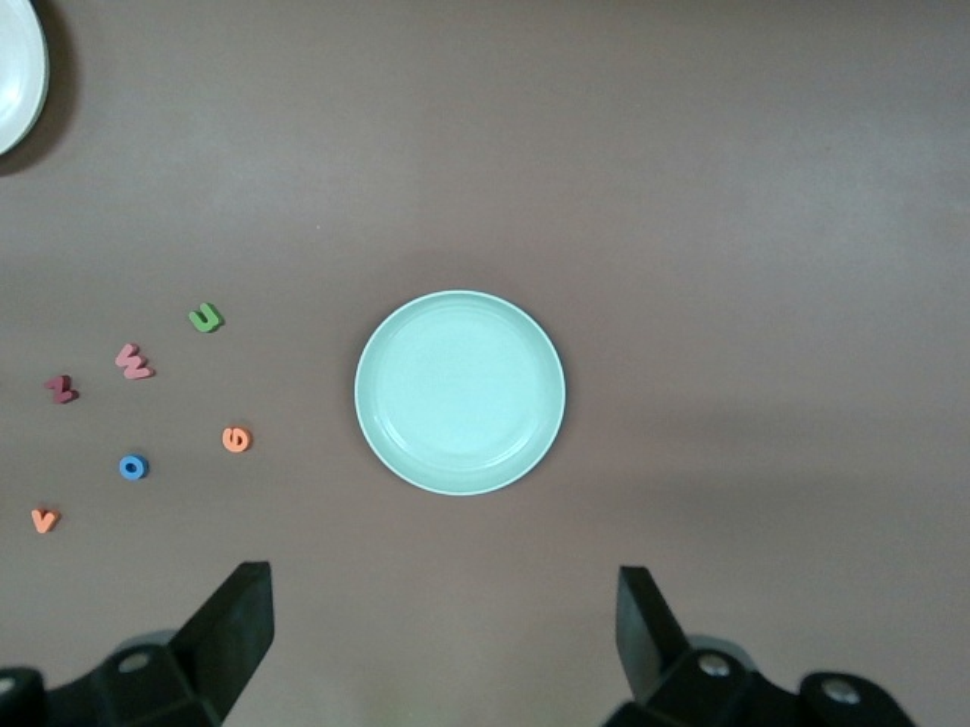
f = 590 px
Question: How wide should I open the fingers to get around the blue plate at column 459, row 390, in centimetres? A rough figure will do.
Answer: 20 centimetres.

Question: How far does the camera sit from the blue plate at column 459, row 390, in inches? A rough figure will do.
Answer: 23 inches.

